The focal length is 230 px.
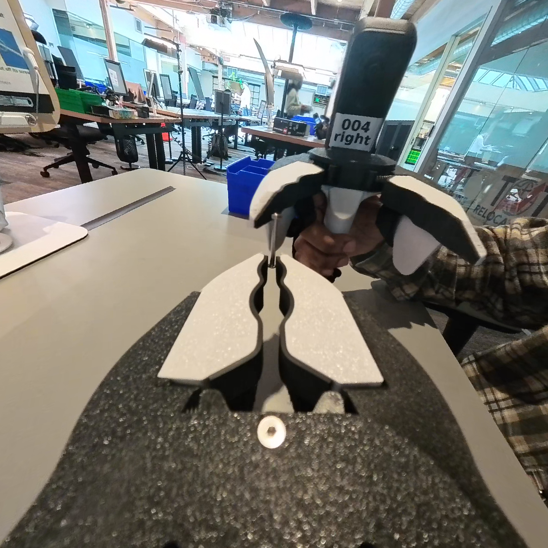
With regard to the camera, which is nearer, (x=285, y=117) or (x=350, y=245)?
(x=350, y=245)

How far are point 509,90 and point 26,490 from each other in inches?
153.38

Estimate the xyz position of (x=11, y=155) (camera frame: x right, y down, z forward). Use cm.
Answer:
(-323.3, -146.6, 283.5)

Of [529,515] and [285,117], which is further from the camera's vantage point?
[285,117]

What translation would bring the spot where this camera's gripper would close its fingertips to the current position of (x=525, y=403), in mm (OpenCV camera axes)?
(310, 169, 140)

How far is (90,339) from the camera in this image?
0.760ft

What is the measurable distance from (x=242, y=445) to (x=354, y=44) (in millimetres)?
228

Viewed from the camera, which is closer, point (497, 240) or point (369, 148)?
point (369, 148)

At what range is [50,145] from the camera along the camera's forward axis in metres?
3.420

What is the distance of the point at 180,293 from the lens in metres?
0.307

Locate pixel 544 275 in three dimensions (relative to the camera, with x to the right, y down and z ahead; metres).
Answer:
(0.334, 0.002, 0.284)

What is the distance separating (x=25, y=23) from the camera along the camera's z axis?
0.297 metres

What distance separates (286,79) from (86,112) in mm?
1868

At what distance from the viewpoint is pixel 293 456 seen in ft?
0.151

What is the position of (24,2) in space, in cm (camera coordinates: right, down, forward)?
(-493.1, -535.4, 454.2)

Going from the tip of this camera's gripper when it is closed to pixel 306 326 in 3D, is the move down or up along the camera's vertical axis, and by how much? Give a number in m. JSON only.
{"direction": "down", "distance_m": 0.028}

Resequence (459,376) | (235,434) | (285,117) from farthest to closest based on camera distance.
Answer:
(285,117) > (459,376) > (235,434)

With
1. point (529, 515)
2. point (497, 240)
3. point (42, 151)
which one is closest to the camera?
point (529, 515)

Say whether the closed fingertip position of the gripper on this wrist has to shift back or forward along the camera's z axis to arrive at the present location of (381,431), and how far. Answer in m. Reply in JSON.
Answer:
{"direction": "back", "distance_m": 0.094}

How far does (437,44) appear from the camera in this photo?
3901 millimetres

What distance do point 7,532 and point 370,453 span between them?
216mm

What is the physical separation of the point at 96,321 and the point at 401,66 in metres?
0.355

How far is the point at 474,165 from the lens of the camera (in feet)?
8.555

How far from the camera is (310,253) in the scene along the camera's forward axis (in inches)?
8.94

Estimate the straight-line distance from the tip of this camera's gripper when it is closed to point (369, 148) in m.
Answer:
0.152

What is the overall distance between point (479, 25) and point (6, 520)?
5.390 m

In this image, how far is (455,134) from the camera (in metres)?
3.049
